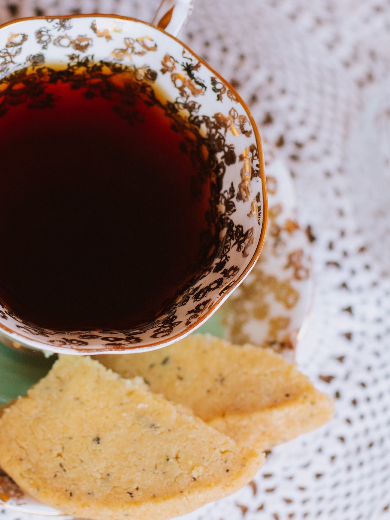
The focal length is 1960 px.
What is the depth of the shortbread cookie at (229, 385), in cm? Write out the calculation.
Endpoints: (96, 357), (332, 414)
Actual size ≈ 7.0 cm
Size in the image = √((332 - 96)² + (414 - 357)²) = 243 px
Distance = focal length · actual size / size in the image = 1960 · 7.0 / 243 = 56.5 cm
